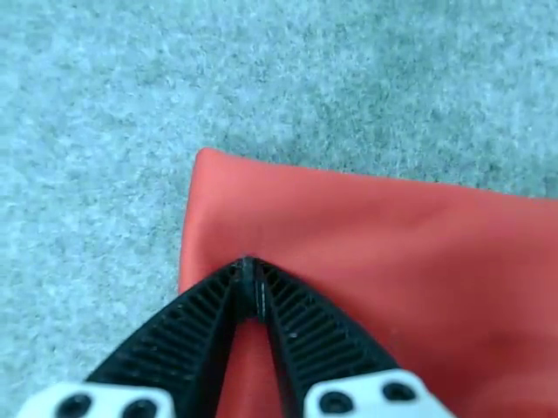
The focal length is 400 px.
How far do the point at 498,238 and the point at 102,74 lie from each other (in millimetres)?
130

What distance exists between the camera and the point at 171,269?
0.121 metres

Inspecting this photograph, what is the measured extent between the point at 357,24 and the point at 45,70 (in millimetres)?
95

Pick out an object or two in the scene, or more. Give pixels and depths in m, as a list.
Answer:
- red shirt [375, 236]: 0.122 m

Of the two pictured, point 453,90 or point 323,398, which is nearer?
point 323,398

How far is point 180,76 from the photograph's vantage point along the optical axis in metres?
0.120

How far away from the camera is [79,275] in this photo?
11.9 cm

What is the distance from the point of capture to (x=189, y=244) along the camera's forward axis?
11.9 centimetres

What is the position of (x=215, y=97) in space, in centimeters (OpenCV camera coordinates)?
(-1.6, -3.3, 12.1)

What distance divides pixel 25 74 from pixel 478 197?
0.462 feet

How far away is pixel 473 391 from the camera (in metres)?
0.125

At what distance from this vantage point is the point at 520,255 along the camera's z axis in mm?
123

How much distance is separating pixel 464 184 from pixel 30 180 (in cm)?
13.2

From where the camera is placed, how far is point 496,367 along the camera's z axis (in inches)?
4.93

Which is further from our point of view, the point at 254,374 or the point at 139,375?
the point at 254,374

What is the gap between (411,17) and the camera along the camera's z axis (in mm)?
124

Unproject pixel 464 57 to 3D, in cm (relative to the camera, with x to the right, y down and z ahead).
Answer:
(6.2, -4.6, 12.5)
